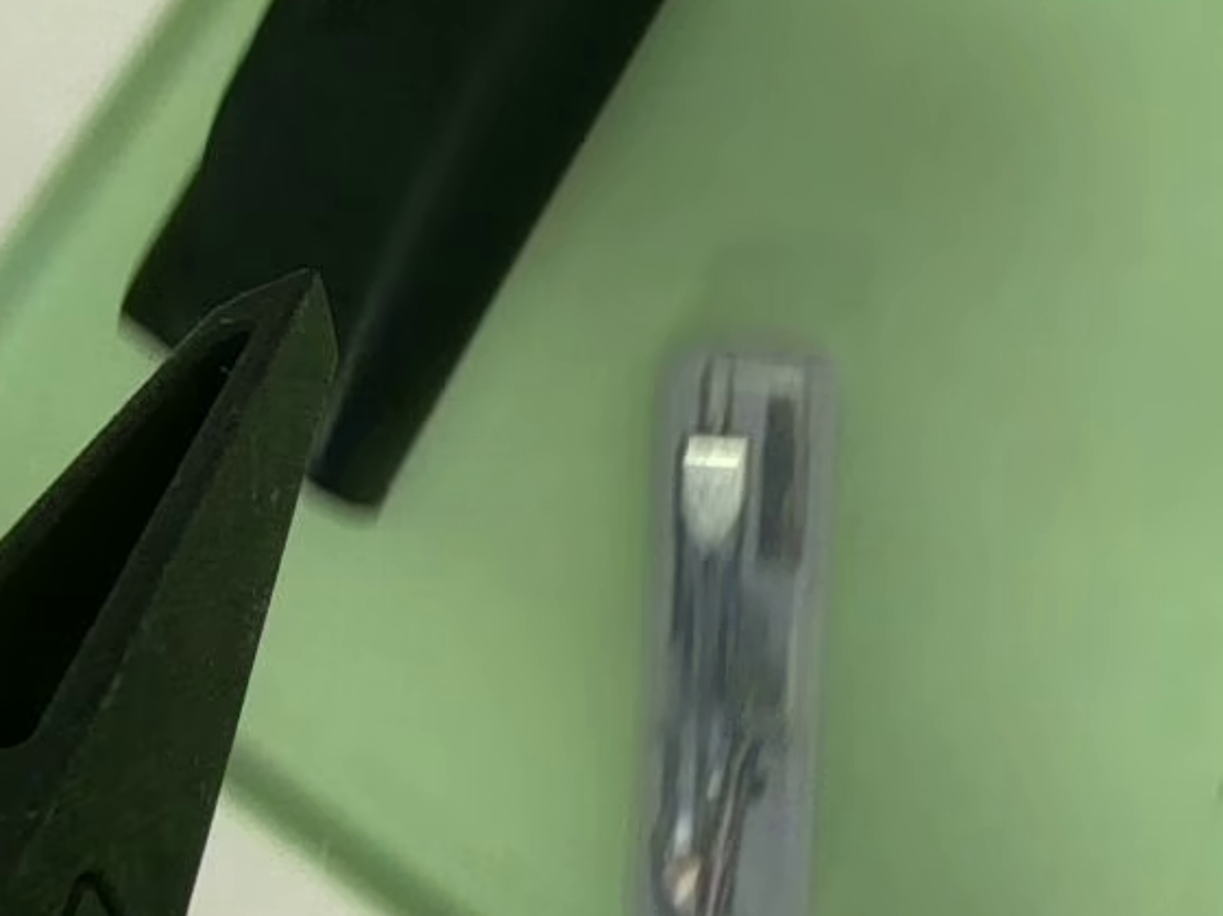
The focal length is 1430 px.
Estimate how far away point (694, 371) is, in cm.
29.0
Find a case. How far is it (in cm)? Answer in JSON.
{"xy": [733, 655], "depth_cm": 28.3}
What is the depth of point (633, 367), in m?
0.298
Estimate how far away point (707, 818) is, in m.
0.281
